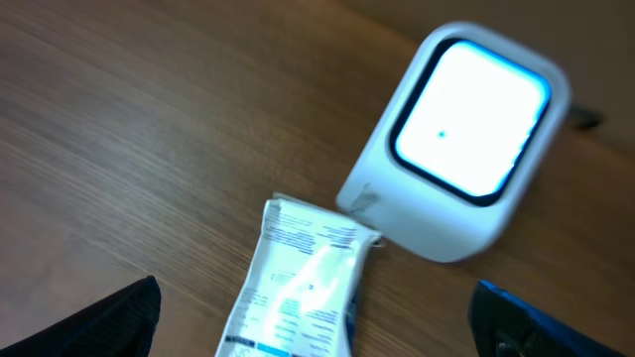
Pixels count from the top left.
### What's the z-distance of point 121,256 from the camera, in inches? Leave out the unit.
8.4

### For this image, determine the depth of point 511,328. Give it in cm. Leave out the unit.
7.5

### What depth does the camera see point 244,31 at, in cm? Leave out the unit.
28.4

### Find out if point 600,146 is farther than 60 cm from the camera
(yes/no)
no

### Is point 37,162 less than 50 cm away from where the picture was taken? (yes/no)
yes

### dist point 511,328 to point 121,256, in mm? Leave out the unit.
224

